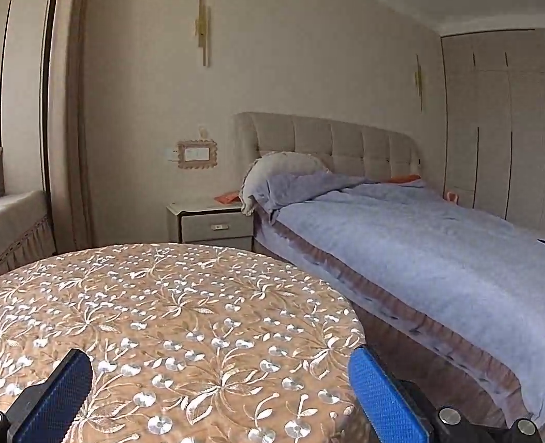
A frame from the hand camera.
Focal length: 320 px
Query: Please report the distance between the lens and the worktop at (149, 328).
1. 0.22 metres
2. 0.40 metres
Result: 2.
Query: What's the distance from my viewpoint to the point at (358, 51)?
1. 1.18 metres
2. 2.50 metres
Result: 2.
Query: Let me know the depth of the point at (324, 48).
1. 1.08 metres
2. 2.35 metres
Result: 2.
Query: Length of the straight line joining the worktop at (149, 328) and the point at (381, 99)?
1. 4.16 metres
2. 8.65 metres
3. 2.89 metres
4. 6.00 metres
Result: 3.
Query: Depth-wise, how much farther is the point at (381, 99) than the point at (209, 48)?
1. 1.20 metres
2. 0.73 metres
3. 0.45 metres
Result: 2.
